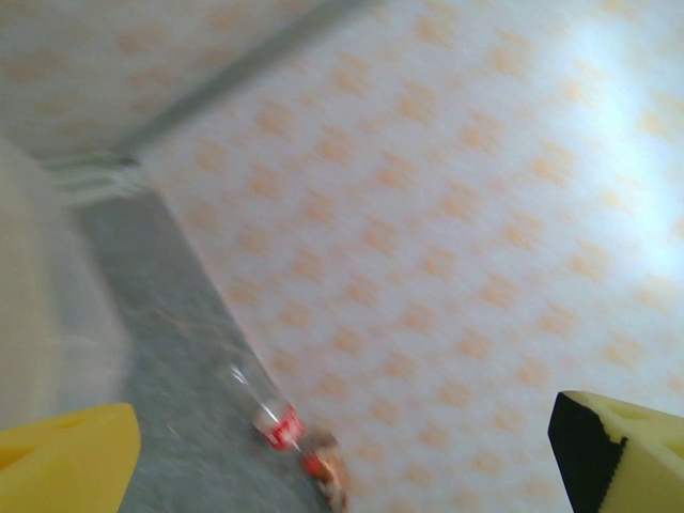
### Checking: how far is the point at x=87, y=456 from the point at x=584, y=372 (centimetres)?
It comes to 67.8 centimeters.

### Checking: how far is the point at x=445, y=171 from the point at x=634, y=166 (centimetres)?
It comes to 22.4 centimeters.

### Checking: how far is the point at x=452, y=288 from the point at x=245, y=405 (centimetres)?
It comes to 35.9 centimeters.

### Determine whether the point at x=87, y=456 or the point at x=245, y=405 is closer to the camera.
Should be the point at x=87, y=456.

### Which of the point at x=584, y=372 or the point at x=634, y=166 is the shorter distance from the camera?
The point at x=634, y=166, I think.

